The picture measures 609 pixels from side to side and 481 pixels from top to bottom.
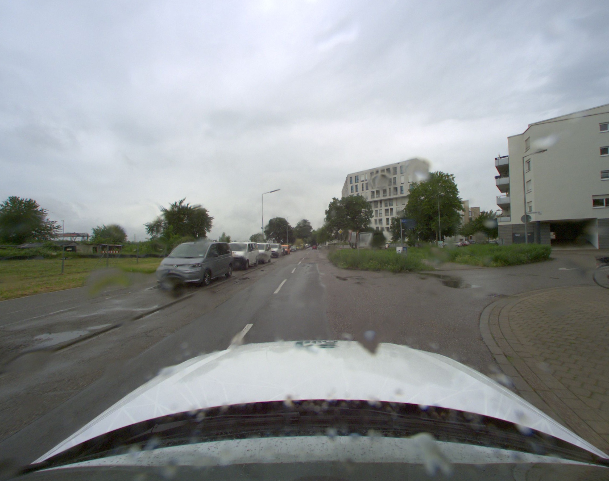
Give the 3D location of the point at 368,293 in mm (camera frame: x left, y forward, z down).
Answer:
(-1968, 7872, 1600)

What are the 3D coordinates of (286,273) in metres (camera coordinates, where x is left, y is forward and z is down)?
(0.94, 14.25, 1.80)

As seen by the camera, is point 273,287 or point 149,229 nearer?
point 273,287

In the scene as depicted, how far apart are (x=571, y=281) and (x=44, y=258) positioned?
5813cm

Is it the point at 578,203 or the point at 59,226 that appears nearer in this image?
the point at 578,203

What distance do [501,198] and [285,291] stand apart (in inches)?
1594

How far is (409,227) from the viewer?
5580cm

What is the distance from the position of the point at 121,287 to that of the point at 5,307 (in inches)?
137

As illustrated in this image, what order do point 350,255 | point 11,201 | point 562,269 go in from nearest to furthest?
point 562,269 < point 350,255 < point 11,201

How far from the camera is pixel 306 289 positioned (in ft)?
28.2

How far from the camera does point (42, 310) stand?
7.07 metres

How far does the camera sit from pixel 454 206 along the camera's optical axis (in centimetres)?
4925

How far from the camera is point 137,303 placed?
7.95 m

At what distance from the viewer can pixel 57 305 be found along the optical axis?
7668 millimetres

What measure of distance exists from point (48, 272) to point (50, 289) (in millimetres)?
11734

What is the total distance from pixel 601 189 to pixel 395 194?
1969 inches

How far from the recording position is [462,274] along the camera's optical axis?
11.5 metres

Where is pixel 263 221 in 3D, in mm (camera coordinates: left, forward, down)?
(5204, 33158, -2359)

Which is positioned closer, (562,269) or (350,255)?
(562,269)

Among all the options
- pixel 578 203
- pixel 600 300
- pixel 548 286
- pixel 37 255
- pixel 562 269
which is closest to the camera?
pixel 600 300

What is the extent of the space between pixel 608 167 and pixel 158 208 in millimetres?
71675

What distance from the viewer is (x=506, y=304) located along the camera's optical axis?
601 centimetres

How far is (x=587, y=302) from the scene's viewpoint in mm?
5674
